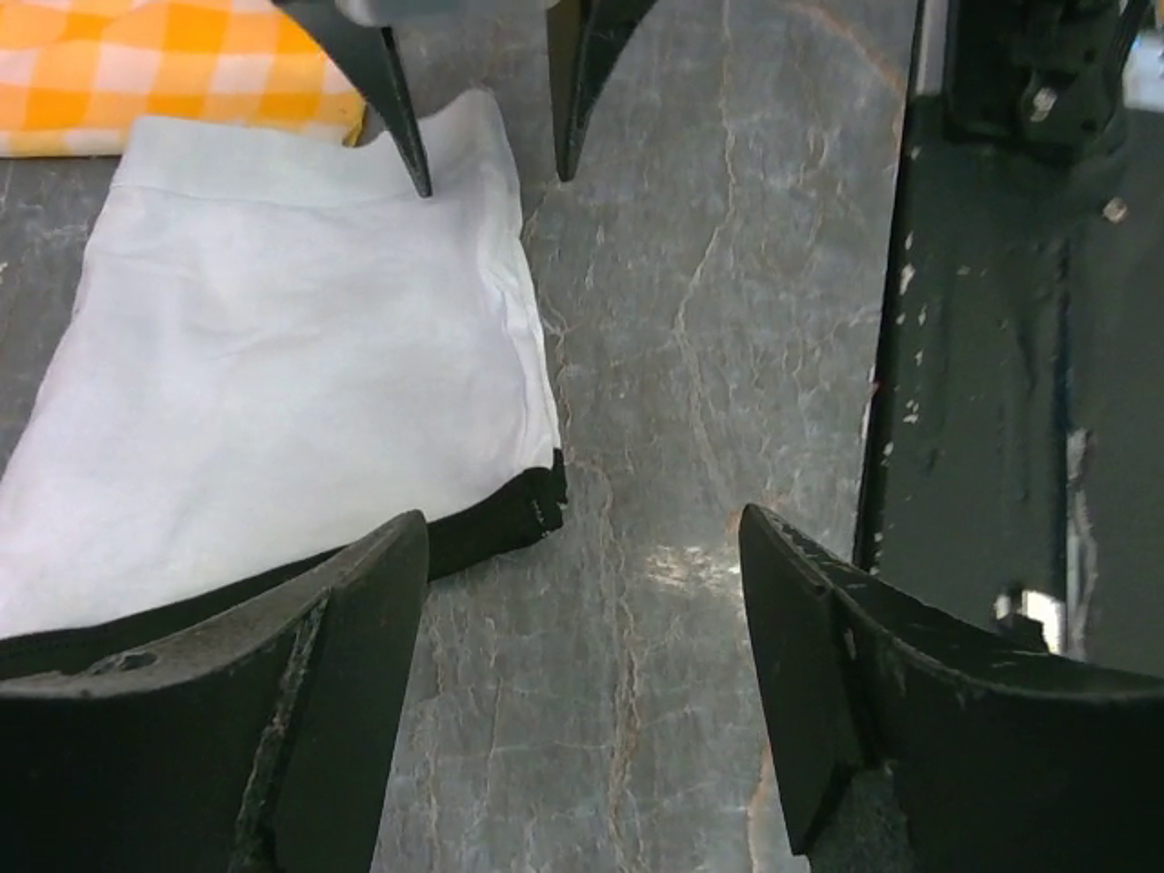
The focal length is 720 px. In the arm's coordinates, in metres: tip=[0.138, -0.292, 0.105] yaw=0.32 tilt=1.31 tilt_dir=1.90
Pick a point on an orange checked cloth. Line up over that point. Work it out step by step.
Orange checked cloth: pixel (86, 64)
Spot straight below the gripper: (603, 614)
Offset right in the picture ~ -0.231 m
Offset up in the picture ~ 0.245 m
Picture right, in the arm's axes = (cos(yaw), sin(yaw)) = (cos(0.32), sin(0.32)) = (0.949, 0.315)
Picture up, in the arm's axes = (-sin(yaw), cos(yaw)) = (-0.315, 0.949)
Move = offset right * picture right + offset up * picture up = -0.231 * (0.949, 0.315) + 0.245 * (-0.315, 0.949) = (-0.296, 0.160) m
Goal = tip + move = (0.138, -0.292) + (-0.296, 0.160) = (-0.158, -0.132) m
Length of the move = sqrt((-0.296)**2 + 0.160**2) = 0.336 m
Lined up to begin with (within 0.02 m)? 0.336 >= 0.02, so no
